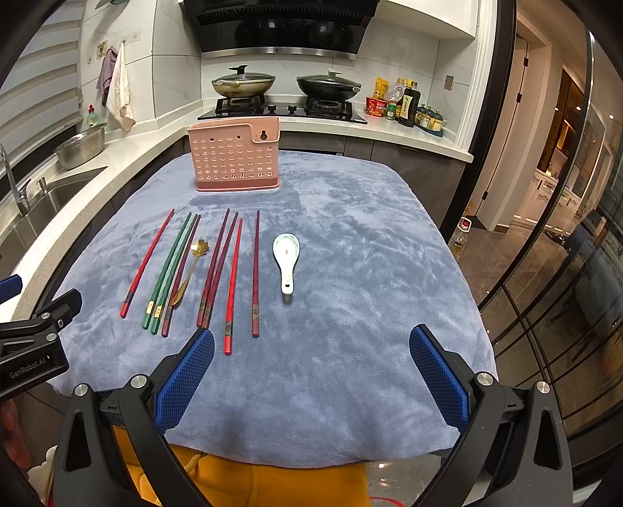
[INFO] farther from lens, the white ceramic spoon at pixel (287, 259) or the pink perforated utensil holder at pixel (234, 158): the pink perforated utensil holder
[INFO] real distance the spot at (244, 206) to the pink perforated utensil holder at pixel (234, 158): 10.6 cm
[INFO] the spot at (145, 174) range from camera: 58.0 cm
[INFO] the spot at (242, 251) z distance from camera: 34.6 cm
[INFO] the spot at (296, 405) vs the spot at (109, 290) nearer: the spot at (296, 405)
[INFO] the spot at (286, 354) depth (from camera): 24.0 cm
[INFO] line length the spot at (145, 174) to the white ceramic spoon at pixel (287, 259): 60.9 cm
